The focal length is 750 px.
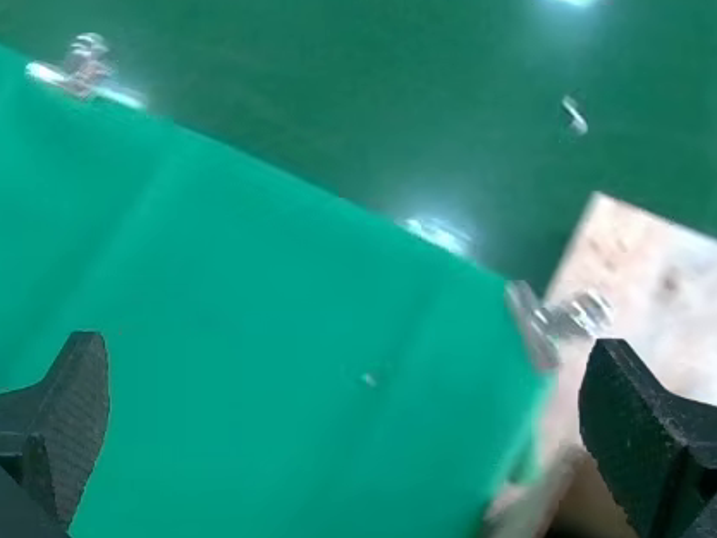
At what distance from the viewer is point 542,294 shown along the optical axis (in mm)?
565

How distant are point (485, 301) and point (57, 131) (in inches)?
15.45

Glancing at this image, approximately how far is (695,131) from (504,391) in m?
0.248

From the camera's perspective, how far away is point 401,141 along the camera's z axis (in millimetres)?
611

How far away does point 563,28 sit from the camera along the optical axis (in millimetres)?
625

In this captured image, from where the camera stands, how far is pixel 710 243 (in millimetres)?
557

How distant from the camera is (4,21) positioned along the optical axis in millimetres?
694

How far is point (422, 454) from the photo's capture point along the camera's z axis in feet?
1.728

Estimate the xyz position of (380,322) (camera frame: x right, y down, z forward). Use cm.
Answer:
(1.5, 4.0, 56.2)

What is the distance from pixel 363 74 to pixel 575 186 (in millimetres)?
194

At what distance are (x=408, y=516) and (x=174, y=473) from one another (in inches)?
6.81

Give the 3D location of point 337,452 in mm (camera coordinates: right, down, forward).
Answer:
(-16, 132, 533)

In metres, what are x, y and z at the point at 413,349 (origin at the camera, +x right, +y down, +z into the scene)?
(0.039, 0.060, 0.553)

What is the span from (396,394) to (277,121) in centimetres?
24.9

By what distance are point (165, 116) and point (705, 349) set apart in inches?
18.10

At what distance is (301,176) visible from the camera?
0.611 meters

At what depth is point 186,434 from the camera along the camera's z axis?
21.53 inches

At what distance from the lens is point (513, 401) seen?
0.534 metres
